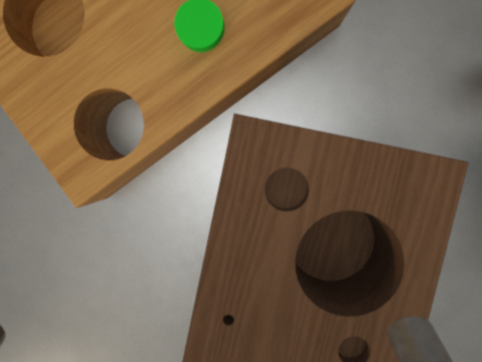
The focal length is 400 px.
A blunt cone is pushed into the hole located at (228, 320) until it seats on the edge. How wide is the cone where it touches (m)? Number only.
0.005
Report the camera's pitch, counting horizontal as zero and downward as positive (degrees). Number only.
84
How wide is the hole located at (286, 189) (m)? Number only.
0.018
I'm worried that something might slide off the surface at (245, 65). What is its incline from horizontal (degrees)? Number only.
0
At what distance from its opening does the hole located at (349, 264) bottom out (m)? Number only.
0.044
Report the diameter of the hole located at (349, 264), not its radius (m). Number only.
0.043
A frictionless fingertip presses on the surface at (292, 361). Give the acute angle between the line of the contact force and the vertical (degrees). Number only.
0
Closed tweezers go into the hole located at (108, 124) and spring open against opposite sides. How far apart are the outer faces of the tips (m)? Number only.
0.033
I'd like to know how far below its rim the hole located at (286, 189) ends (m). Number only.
0.009
